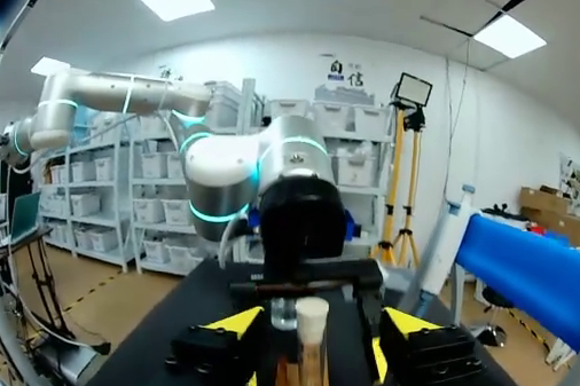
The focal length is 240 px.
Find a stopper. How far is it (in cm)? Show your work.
Pixel: (312, 314)
Edges: (297, 321), (326, 321)
Size in the image = 326 − 297 = 29 px
Real size ≈ 1.9 cm
Distance from the camera = focal length × real size ÷ size in the image = 240 × 1.9 ÷ 29 = 15.7 cm
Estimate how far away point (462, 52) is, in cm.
186.7
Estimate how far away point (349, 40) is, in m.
2.04
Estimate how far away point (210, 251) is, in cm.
201.2
